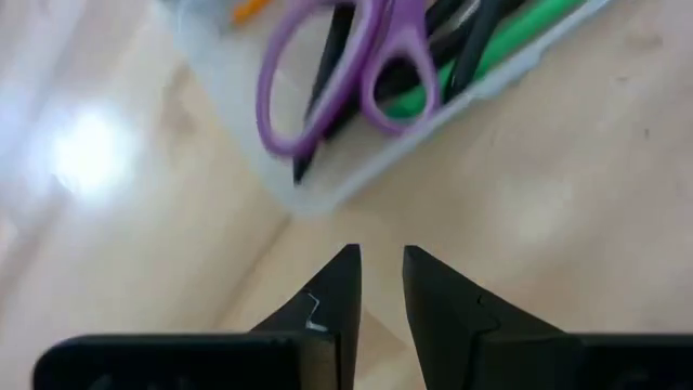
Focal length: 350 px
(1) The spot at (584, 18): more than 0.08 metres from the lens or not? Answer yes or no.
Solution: yes
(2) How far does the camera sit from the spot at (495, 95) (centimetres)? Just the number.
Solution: 17.2
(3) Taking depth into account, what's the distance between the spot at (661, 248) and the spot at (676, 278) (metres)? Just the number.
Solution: 0.014
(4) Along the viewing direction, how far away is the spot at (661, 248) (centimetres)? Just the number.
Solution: 15.1
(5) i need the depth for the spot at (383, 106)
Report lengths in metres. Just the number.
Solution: 0.175
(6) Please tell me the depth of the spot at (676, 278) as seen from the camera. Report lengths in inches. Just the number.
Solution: 5.9
